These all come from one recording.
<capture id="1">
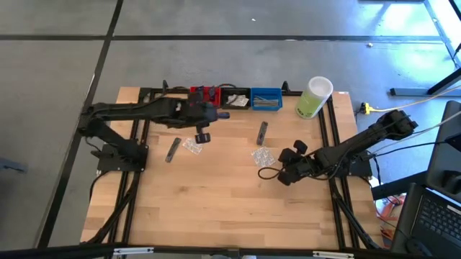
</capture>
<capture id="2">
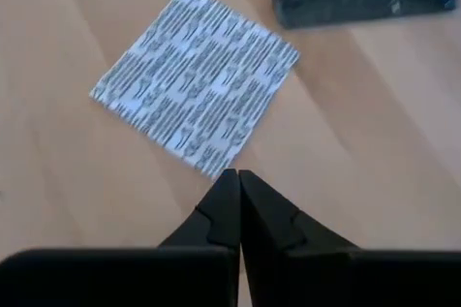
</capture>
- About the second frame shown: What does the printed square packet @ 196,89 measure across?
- ~3.2 inches.
